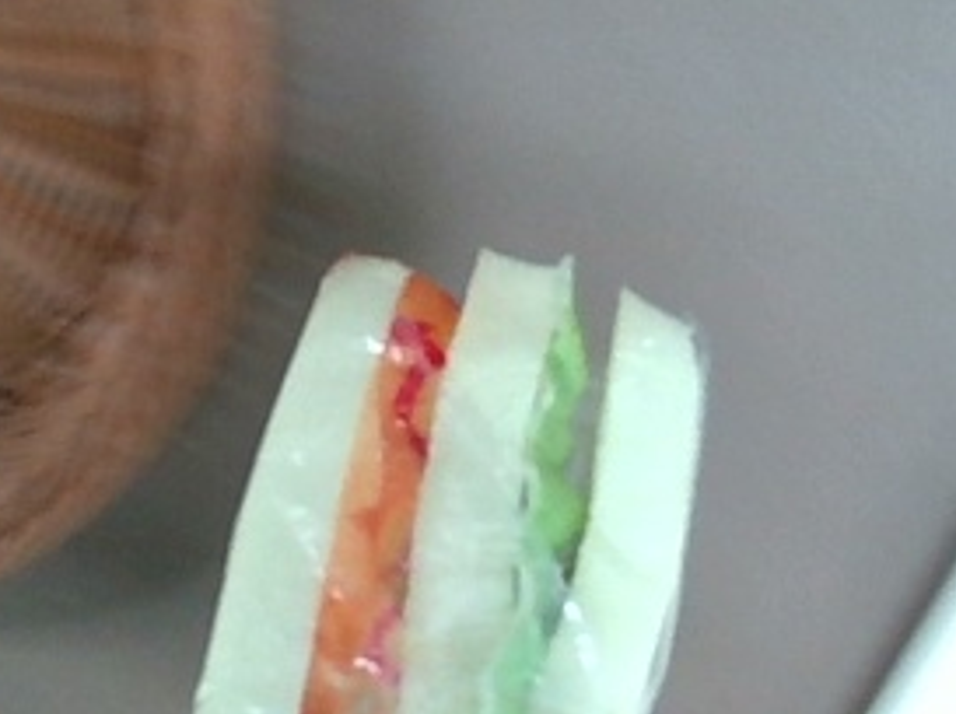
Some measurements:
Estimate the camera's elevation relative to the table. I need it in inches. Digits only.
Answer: 14.6
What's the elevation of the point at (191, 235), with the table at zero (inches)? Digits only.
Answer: 1.8
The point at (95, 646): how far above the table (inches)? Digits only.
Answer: 0.0
